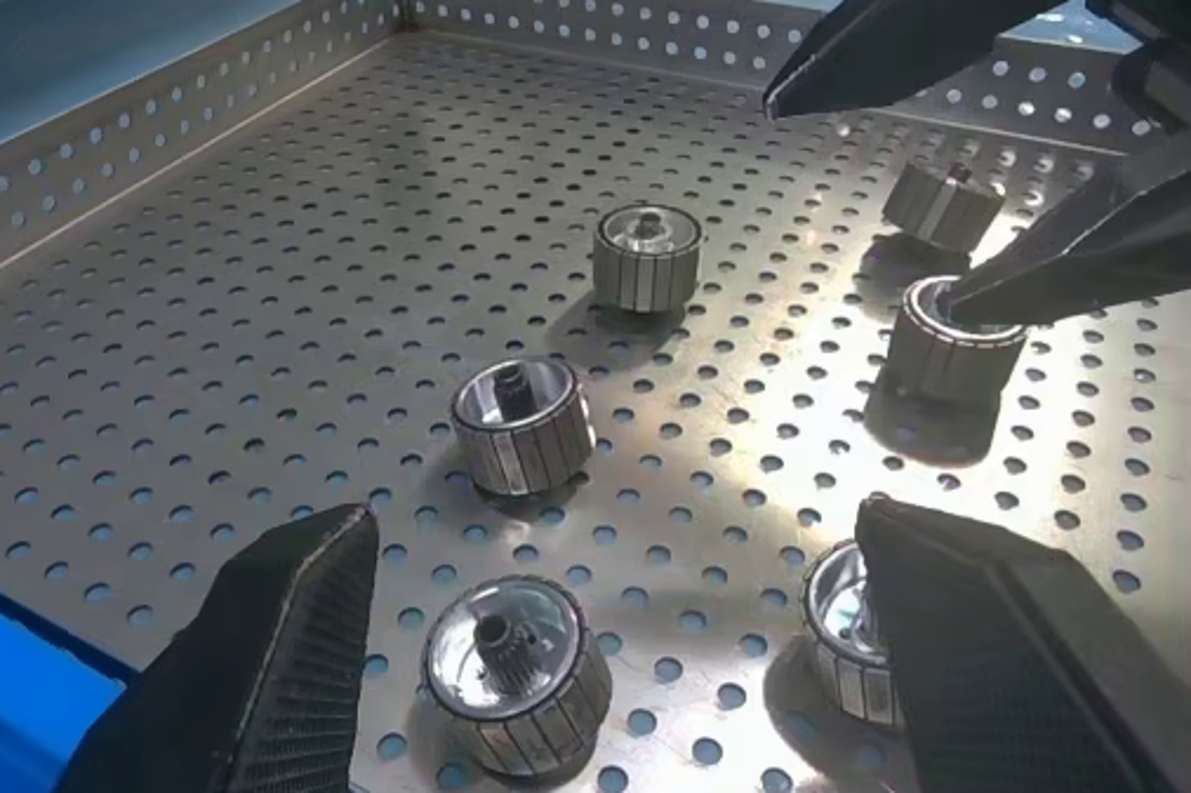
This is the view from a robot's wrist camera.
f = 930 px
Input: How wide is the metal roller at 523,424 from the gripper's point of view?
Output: About 3.4cm.
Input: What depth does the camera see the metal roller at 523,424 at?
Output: The depth is 23.1cm.
